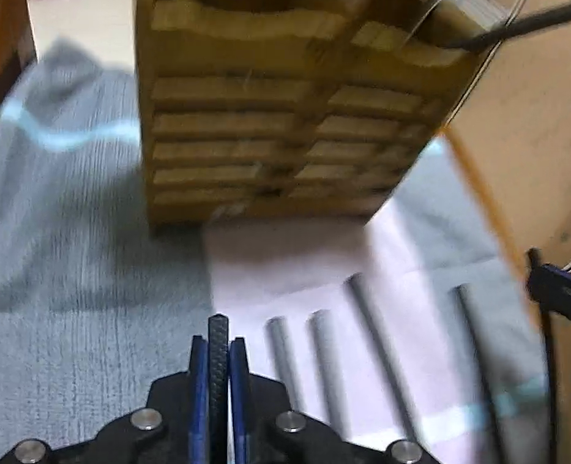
measured depth of the spot at pixel (314,385): 0.165 m
the blurred wooden holder near (277,120) distance from viewpoint: 0.122 m
measured depth of the spot at pixel (14,77): 0.173 m
farther object (the spot at pixel (62,350) | the spot at pixel (3,145)): the spot at pixel (3,145)
farther target (the spot at pixel (318,97), the spot at pixel (373,460)): the spot at pixel (318,97)
camera depth of the spot at pixel (297,96): 0.114 m
the spot at pixel (314,385) → the blurred wooden holder near (277,120) length: 0.117 m
